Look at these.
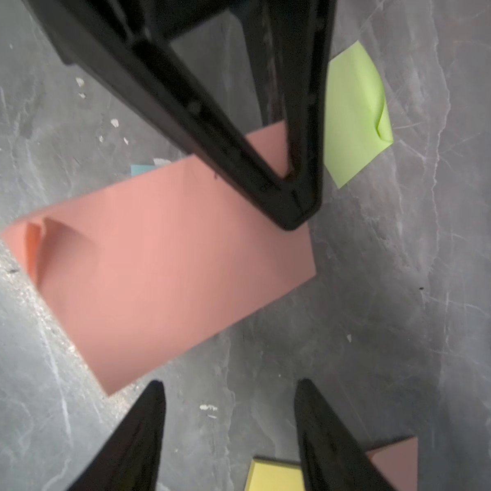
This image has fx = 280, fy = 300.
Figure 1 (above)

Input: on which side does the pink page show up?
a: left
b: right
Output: a
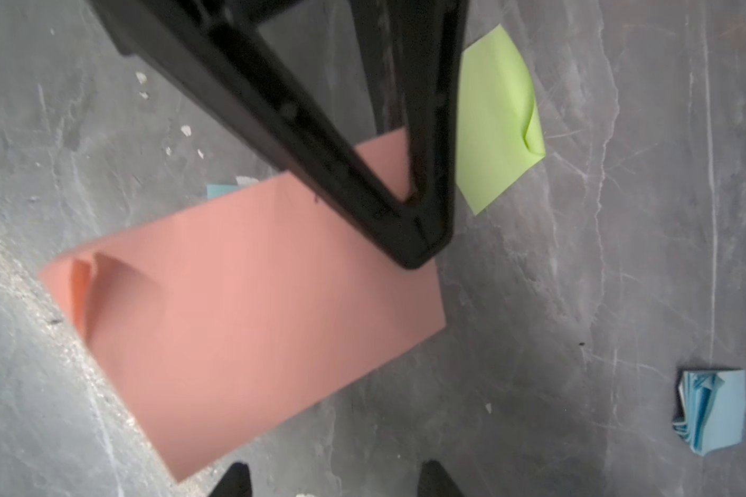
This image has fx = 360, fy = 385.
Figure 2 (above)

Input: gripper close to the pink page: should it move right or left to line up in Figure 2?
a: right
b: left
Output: b
